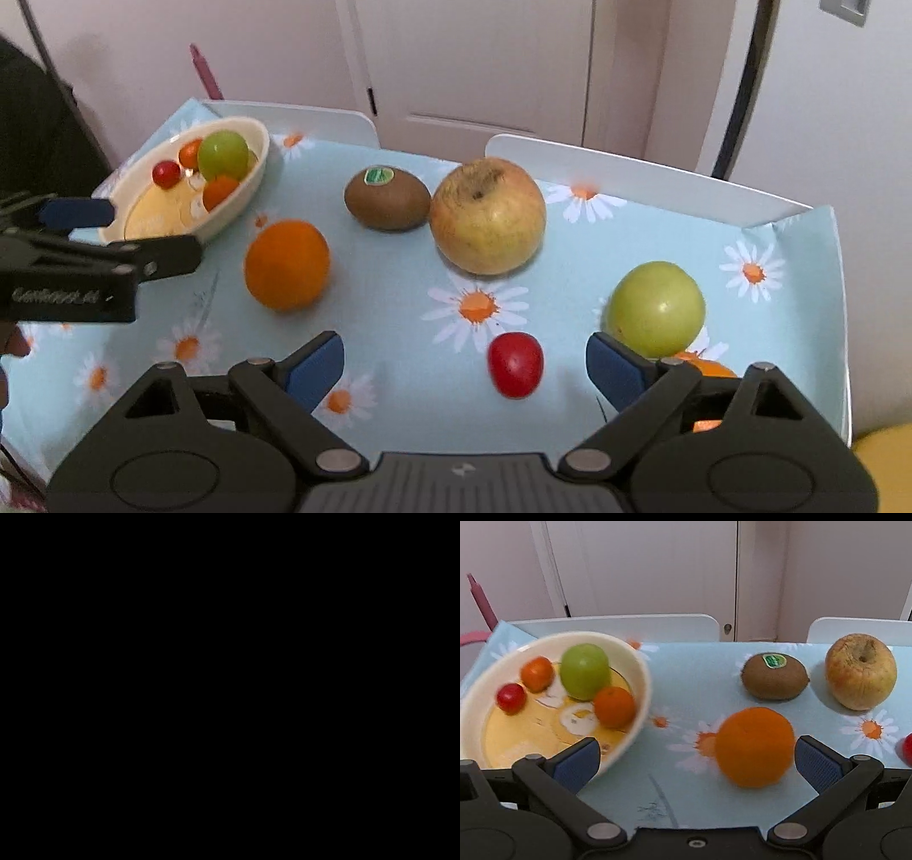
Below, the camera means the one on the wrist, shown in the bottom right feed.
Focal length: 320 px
1. How long would the kiwi located at (775, 677) be if I held it up to a ruler? Measure in cm.
It comes to about 6.6 cm.
2. open gripper how much for the kiwi located at (775, 677)? Measure in cm.
About 4.5 cm.
